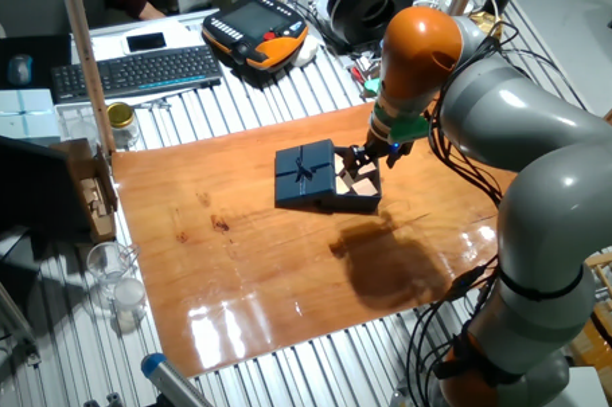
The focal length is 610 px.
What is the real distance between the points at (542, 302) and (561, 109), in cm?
25.8
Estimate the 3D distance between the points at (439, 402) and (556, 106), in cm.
49.3
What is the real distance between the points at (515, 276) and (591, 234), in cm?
12.0
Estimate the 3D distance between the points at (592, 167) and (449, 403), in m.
0.446
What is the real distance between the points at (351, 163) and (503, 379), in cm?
53.8
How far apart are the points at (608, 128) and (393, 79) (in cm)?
36.3
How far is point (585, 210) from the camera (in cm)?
69.5
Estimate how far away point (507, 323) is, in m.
0.880
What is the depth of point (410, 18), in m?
0.958
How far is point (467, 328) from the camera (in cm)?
96.2
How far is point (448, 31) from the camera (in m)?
0.960
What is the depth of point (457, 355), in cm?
96.3
